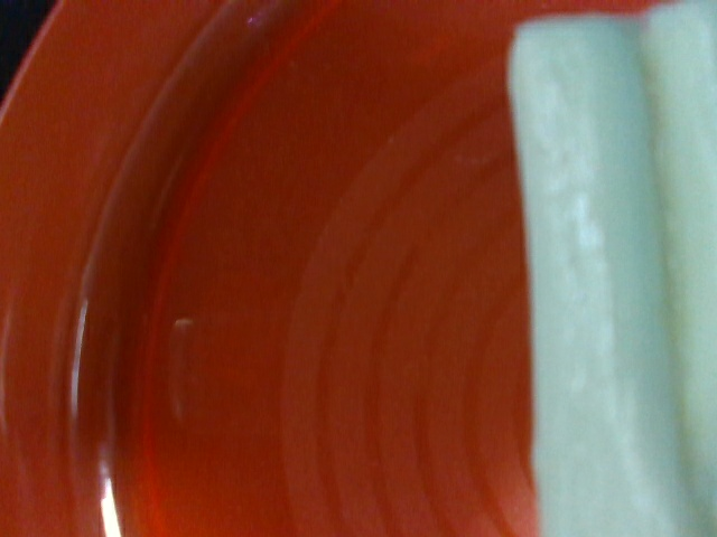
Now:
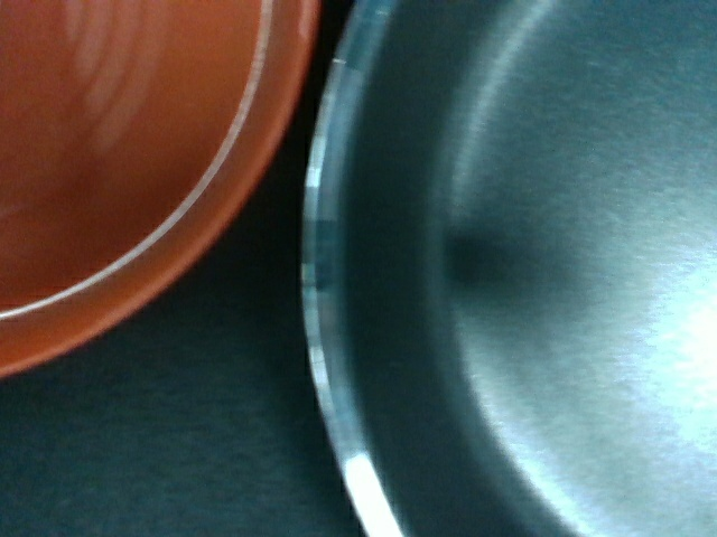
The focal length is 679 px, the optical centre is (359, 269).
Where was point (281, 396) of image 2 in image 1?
out of view
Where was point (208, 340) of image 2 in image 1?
out of view
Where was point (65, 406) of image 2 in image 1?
out of view
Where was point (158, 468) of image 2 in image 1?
out of view
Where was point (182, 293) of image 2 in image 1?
out of view
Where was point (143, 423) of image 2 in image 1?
out of view
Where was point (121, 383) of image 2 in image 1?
out of view
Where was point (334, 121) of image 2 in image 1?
out of view
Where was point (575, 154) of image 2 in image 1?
out of view
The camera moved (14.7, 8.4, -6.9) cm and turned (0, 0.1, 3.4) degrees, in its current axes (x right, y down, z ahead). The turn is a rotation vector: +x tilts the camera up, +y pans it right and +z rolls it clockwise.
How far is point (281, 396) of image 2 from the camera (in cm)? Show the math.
Same point in image 1: out of view, so can't triangulate
Depth ≈ 16.5 cm
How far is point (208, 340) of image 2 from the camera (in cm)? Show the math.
Same point in image 1: out of view, so can't triangulate
Depth ≈ 16.5 cm
